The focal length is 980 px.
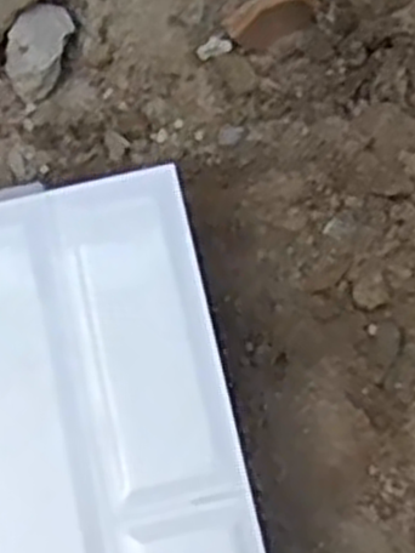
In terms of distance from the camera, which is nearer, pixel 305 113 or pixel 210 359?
pixel 210 359

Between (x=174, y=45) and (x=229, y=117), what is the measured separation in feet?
0.190

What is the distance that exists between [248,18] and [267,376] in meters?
0.222

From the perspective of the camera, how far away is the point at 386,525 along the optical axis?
0.597 m

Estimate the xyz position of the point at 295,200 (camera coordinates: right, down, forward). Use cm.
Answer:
(5.7, -5.0, 63.3)

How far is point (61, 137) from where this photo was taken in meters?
0.630

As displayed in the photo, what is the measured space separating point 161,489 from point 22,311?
12.1 cm

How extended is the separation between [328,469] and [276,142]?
0.679ft

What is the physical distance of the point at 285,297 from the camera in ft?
2.048

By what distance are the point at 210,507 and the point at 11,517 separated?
102 mm

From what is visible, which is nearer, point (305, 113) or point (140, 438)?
point (140, 438)

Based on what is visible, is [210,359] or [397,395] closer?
[210,359]

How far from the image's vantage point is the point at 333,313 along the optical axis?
0.624 meters

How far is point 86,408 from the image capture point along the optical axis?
523 mm

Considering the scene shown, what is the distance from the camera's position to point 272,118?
0.624 meters

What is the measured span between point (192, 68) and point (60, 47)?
0.285 feet

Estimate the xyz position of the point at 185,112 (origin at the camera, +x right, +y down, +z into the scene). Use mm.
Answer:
(-15, -107, 627)

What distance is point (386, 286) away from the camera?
0.622 meters

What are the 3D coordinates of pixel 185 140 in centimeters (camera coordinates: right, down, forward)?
(-1.5, -8.9, 63.1)

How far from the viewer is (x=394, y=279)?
62.1cm

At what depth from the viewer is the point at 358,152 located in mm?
619
